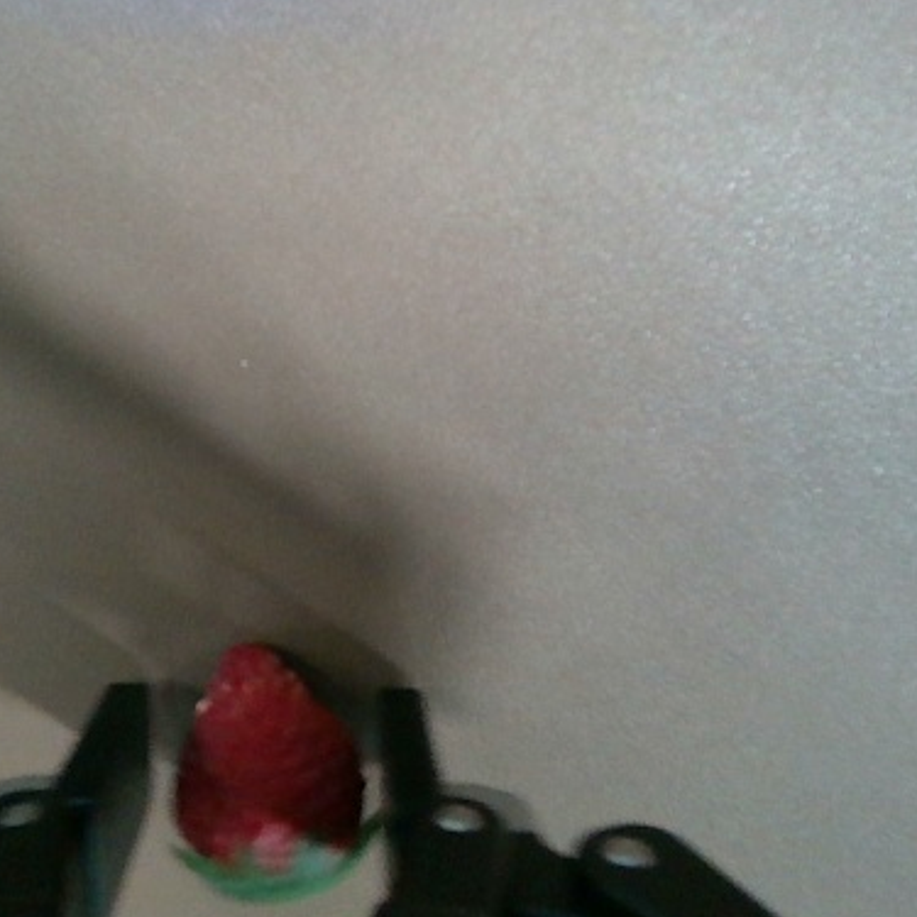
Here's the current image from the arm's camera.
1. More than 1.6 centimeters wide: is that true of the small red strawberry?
yep
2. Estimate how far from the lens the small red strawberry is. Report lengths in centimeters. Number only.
13.5
